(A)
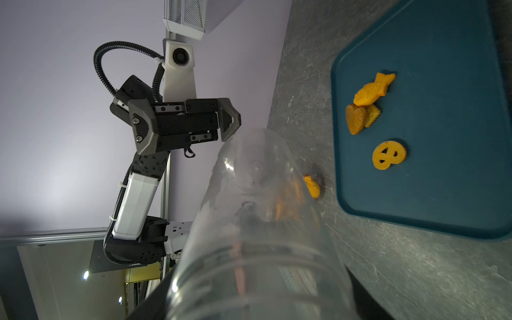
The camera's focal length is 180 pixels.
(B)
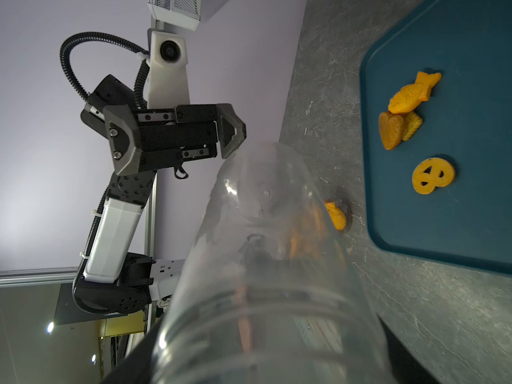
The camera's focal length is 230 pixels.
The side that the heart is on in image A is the right.
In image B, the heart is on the right.
